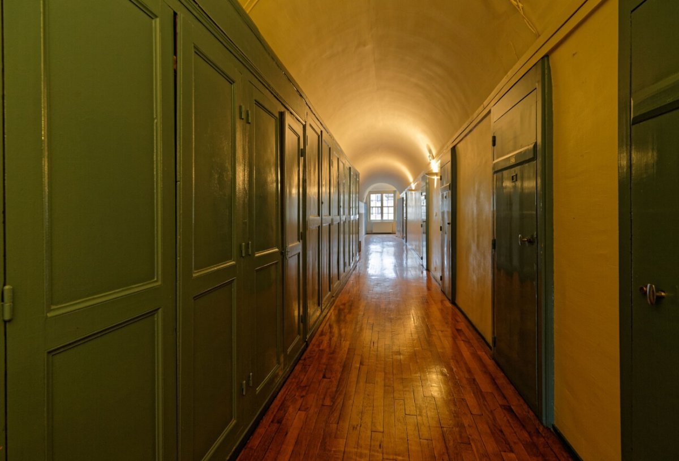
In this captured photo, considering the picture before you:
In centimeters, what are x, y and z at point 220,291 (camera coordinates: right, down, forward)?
(-65, 33, 182)

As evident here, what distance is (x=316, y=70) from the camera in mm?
3617

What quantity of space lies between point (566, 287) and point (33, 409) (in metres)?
2.52

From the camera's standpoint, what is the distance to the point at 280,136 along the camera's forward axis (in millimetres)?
2791

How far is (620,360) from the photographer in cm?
151

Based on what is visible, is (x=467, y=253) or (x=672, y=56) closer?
(x=672, y=56)

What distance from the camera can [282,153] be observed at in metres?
2.82

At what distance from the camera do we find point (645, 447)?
1330 mm

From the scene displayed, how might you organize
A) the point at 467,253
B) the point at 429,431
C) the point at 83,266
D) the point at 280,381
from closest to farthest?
the point at 83,266 < the point at 429,431 < the point at 280,381 < the point at 467,253

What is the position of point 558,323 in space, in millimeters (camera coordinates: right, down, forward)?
(1428, 606, 2168)

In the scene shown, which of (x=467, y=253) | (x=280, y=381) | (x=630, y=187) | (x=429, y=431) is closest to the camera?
(x=630, y=187)

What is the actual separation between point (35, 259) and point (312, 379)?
2467mm

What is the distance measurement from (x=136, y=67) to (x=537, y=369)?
112 inches

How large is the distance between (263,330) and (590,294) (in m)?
2.05

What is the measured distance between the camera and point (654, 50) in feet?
4.21

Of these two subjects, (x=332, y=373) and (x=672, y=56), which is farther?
(x=332, y=373)

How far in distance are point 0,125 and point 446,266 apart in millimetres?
5747

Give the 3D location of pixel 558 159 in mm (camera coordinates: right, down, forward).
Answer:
(1409, -454, 2133)

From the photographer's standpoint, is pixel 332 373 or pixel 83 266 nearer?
pixel 83 266

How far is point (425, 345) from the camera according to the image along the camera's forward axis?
3.68 metres

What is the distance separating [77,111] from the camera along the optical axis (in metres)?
0.97

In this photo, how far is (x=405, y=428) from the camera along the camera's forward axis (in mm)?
2211

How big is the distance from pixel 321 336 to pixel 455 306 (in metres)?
2.36
